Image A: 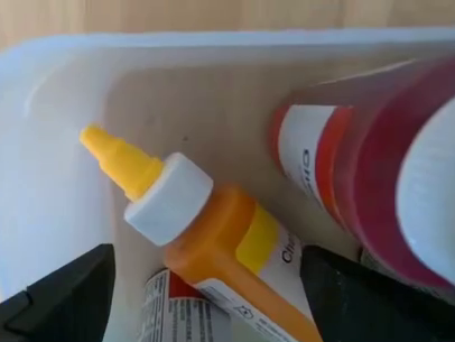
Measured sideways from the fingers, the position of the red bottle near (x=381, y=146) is 2.1 cm to the right.
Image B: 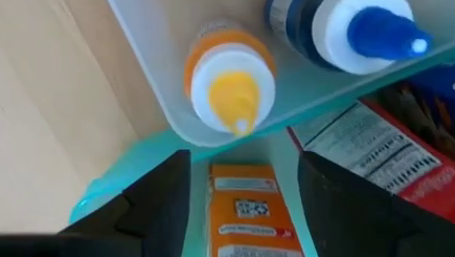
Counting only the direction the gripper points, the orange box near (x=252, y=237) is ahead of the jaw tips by 2.0 cm.
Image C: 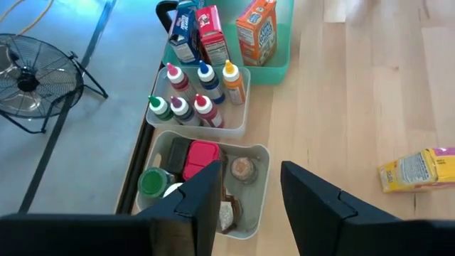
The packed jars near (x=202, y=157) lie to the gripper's left.
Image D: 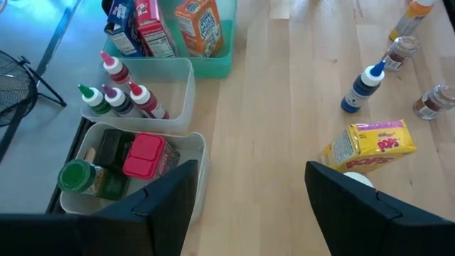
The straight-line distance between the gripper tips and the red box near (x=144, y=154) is 25.9 cm.
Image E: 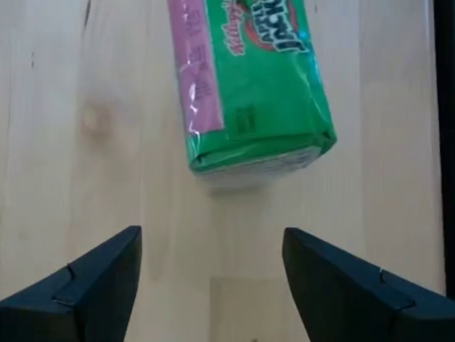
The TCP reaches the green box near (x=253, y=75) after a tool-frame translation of 0.9 cm to the right, 5.3 cm up and 0.5 cm back.
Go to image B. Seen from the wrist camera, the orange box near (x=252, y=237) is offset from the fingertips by 0.5 cm to the right.
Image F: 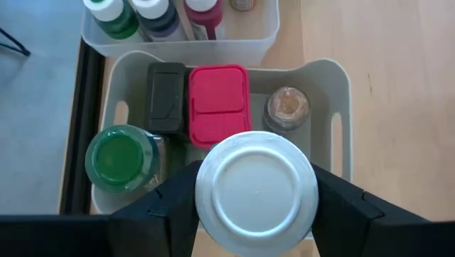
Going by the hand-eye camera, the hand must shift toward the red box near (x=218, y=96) up.
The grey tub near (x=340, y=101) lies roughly 12.0 cm from the fingertips.
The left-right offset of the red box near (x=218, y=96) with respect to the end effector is 1.9 cm to the left.
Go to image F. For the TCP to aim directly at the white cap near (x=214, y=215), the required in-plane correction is 1.5 cm to the left and 0.0 cm down.
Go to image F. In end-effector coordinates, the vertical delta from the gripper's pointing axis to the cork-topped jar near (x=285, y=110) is 0.4 cm up.
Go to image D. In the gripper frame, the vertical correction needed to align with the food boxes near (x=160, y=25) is 9.1 cm up.
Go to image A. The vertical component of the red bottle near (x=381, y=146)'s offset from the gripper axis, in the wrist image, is 4.4 cm up.
